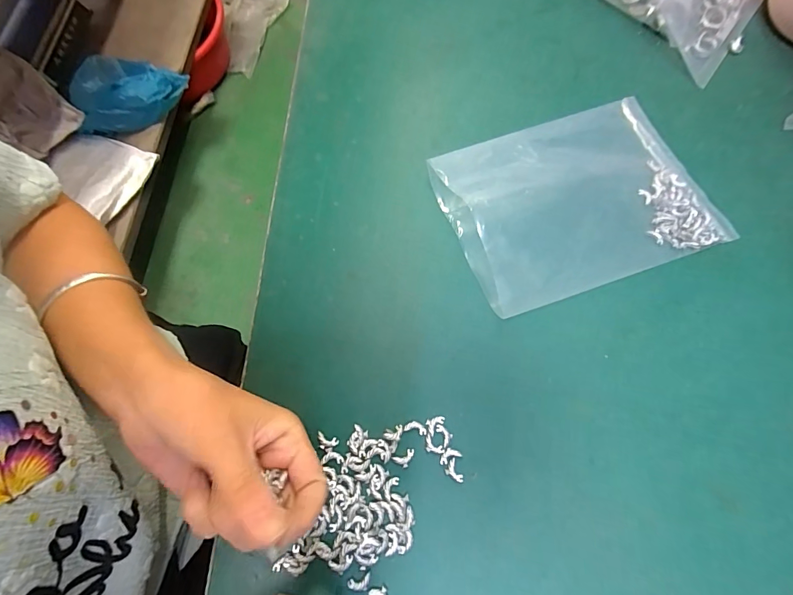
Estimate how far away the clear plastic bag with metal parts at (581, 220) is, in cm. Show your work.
Opposite edges: (459, 242), (682, 165)
Real span ≈ 17.6 cm
Span in the image = √((682 − 459)² + (242 − 165)²) = 236 px
Focal length ≈ 390 px
Distance = focal length × real span / span in the image = 390 × 17.6 / 236 = 29.1 cm
